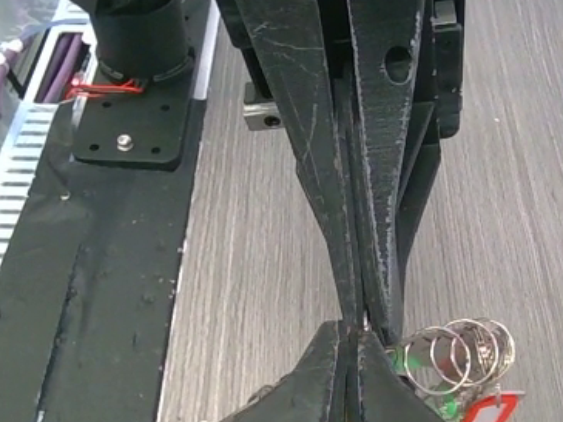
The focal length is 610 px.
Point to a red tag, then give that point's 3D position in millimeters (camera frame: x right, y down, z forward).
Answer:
[486, 415], at (107, 107, 298)

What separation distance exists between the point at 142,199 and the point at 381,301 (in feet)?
0.855

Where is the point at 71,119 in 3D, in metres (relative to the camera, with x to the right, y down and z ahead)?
(-0.142, -0.061, 0.441)

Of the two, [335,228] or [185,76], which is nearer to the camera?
[335,228]

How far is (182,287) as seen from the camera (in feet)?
1.188

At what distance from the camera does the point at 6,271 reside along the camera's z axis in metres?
0.367

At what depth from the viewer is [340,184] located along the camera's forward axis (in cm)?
16.8

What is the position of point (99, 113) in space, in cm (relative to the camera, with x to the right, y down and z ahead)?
(-12.2, -6.5, 43.8)

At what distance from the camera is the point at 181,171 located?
416 millimetres

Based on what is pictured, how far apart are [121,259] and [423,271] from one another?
18.3 cm

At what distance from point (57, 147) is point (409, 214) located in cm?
29.6

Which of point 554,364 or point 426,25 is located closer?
point 426,25

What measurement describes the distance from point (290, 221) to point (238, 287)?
0.058m

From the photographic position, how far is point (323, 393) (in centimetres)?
9.7

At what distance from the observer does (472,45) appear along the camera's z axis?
0.498 meters

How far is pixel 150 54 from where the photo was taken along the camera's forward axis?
1.422 ft

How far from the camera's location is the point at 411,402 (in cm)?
9.2

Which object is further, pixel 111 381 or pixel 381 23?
pixel 111 381
